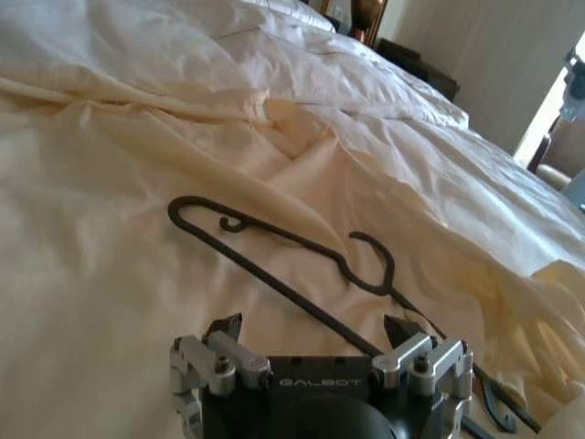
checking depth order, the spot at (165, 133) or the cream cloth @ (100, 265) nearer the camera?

the cream cloth @ (100, 265)

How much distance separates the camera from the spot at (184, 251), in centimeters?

about 25.7 cm

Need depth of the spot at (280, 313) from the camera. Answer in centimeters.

about 24.7 cm

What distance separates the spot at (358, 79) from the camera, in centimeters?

about 81.3 cm

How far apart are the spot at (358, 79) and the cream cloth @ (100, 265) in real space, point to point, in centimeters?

about 74.9 cm

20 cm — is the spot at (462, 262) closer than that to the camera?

nope

